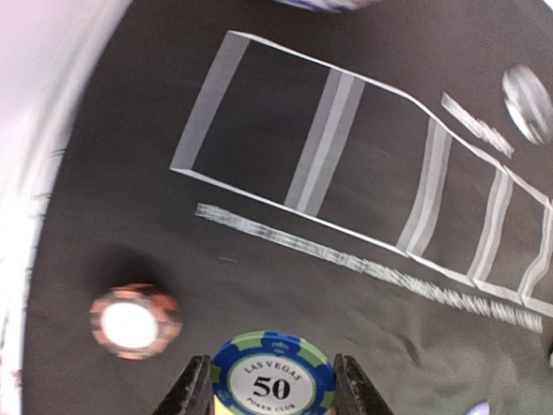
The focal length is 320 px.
| poker chip (x, y) | column 273, row 383 |
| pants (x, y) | no pants in this image |
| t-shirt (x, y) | can't see any t-shirt |
| the orange-edged chip depth value (centimeters) | 15.0 |
